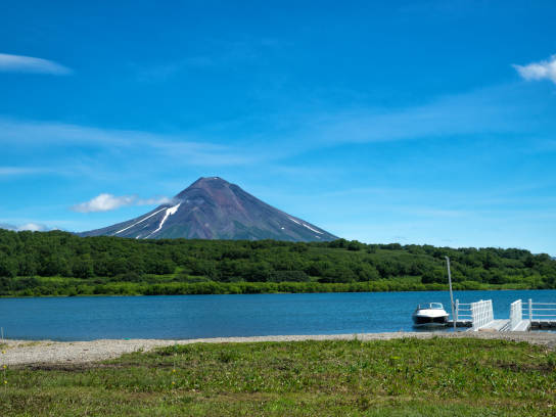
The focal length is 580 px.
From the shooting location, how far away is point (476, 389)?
12710 millimetres

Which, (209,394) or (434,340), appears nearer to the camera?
(209,394)

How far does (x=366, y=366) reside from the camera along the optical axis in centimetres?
1596

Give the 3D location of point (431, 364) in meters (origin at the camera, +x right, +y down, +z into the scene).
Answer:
(4.33, 4.40, 16.14)

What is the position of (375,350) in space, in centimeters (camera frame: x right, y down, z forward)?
(335, 487, 1972)

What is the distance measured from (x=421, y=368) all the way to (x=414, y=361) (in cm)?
137

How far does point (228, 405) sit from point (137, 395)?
8.25 ft

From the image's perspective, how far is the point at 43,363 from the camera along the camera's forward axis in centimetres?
1906

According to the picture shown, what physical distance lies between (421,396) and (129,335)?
1400 inches

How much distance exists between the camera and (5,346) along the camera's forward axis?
1153 inches

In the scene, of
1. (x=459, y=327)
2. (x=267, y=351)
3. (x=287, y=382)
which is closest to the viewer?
(x=287, y=382)

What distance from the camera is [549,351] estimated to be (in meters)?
19.0

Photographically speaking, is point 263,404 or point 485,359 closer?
point 263,404

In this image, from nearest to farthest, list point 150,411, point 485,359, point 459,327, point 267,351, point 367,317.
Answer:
1. point 150,411
2. point 485,359
3. point 267,351
4. point 459,327
5. point 367,317

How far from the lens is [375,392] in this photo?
498 inches

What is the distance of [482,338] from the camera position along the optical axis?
23.7 meters

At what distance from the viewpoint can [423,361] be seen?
16706 mm

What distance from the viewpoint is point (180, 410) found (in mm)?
11088

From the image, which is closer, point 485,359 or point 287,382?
point 287,382

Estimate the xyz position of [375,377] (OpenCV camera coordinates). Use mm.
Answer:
(2433, 4221, 14308)

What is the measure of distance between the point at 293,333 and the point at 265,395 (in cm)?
2940

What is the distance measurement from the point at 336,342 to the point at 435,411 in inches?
477

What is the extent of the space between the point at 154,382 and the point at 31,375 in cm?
400
